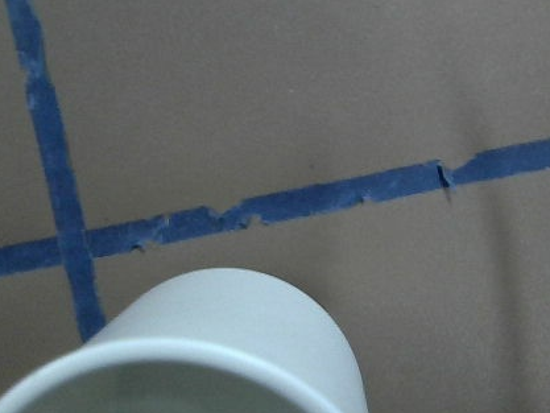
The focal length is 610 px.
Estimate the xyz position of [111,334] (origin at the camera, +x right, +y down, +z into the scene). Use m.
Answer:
(-0.044, 0.034, 0.169)

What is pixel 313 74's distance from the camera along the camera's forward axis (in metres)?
0.196

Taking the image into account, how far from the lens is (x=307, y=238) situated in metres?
0.202

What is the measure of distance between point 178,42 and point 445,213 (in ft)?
0.340

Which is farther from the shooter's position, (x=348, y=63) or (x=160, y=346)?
(x=348, y=63)

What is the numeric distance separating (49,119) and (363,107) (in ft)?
0.339

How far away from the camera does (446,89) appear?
0.641 feet

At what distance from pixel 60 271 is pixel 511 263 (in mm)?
149

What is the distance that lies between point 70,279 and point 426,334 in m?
0.119

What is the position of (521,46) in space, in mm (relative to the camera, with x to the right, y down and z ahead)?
(80, -52, 193)

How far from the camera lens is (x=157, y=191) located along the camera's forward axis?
0.202 m

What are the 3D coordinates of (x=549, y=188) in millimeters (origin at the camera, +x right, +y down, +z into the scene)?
(90, -6, 197)

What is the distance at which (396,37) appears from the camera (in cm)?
19.4

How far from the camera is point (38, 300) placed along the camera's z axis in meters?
0.208

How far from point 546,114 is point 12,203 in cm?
17.8

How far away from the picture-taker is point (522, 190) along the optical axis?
0.198 metres

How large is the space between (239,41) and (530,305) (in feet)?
0.423

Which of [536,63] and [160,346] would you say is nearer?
[160,346]

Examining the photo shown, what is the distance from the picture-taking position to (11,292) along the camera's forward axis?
0.208 m

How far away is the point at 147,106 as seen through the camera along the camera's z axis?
0.655 feet
